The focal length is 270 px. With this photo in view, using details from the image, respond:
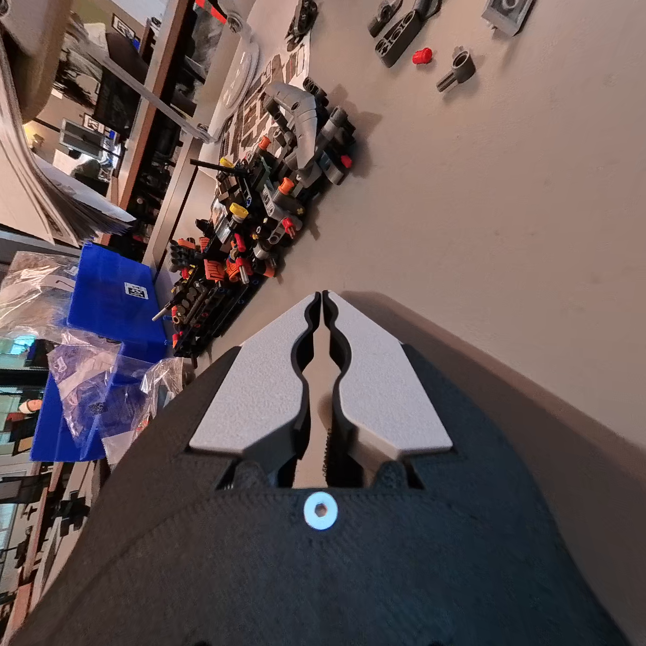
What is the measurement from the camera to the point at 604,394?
76 mm

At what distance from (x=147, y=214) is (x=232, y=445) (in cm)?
205.7

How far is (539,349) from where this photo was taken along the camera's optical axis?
8.8 centimetres

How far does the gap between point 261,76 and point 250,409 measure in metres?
0.365

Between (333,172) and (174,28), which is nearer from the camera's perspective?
(333,172)

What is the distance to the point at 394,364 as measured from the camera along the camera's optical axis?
8.7 centimetres

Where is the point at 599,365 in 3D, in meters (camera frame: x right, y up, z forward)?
(0.079, -0.012, 0.078)

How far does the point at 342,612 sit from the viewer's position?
38mm

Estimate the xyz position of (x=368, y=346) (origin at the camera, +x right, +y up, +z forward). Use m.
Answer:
(0.016, -0.008, 0.095)

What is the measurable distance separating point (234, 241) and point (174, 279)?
0.255 metres

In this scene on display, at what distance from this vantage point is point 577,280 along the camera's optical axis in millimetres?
84

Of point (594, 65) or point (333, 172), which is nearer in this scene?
point (594, 65)

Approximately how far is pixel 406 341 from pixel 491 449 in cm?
6.2

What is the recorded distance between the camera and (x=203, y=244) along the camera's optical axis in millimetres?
241

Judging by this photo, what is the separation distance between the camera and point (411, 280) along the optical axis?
125 mm

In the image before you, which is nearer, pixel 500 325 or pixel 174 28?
pixel 500 325

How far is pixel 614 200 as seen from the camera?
8.1 centimetres
